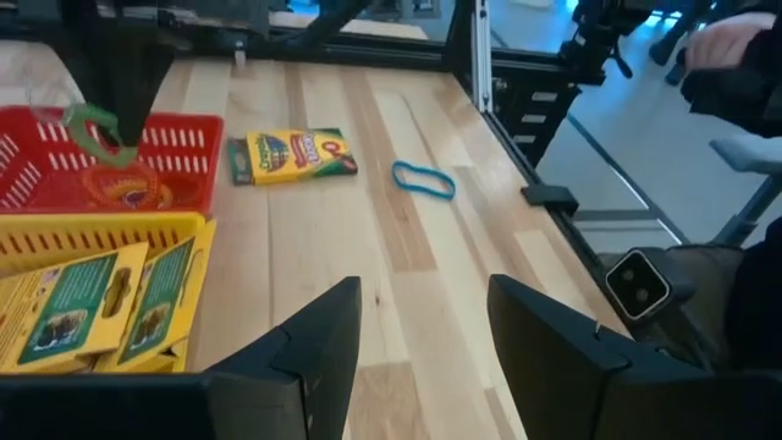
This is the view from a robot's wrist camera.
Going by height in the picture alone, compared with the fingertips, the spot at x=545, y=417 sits lower.
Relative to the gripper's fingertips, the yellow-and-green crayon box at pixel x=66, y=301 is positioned 7.4 inches left, 2.2 inches down and 3.5 inches forward.
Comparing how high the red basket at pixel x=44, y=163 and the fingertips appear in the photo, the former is higher.
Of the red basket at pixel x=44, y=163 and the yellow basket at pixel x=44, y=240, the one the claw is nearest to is the yellow basket.
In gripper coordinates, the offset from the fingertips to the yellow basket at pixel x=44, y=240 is 8.6 inches left, 1.3 inches down and 4.7 inches forward.
